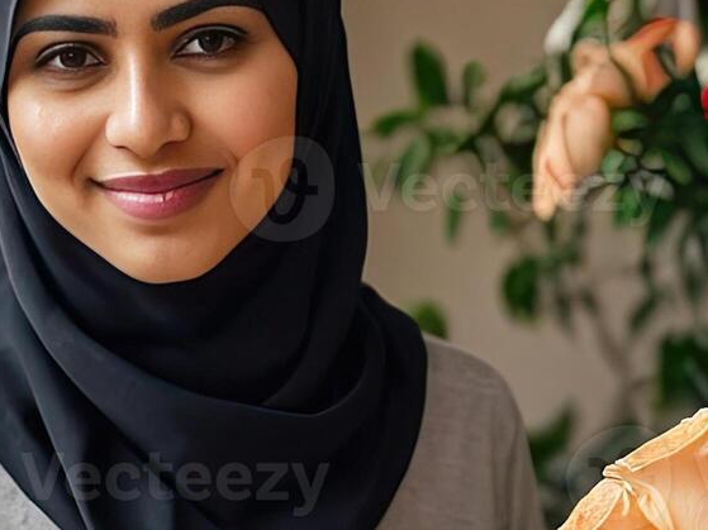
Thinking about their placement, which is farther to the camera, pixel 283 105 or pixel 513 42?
pixel 513 42

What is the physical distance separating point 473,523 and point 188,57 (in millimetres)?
360

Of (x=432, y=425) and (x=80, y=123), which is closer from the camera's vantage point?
(x=80, y=123)

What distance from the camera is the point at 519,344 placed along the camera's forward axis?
302 cm

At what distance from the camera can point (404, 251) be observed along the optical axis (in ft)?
9.48

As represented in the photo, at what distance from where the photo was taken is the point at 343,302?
103 centimetres

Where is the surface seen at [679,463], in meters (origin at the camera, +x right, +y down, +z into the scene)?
(0.11, 0.07, 0.59)

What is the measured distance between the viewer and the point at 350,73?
3.54 ft

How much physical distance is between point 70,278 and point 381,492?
0.76 feet

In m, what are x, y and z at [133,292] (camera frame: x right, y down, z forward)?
(-0.13, 0.02, 0.96)

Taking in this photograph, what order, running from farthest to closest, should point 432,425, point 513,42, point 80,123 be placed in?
point 513,42, point 432,425, point 80,123

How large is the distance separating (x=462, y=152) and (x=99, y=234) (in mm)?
1029

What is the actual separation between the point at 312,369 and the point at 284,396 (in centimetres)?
3

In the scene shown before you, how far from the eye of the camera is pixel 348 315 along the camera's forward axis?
1042 millimetres

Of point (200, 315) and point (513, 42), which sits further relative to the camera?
point (513, 42)

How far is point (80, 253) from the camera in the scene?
96cm

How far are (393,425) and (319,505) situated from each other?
3.4 inches

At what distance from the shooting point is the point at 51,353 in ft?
3.13

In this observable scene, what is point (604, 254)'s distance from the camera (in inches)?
120

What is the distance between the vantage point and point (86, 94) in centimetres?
92

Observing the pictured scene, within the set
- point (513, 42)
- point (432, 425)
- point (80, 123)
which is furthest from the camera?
point (513, 42)

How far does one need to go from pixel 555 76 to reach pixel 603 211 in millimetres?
893

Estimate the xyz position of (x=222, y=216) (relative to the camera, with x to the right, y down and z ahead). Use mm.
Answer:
(-75, -27, 940)
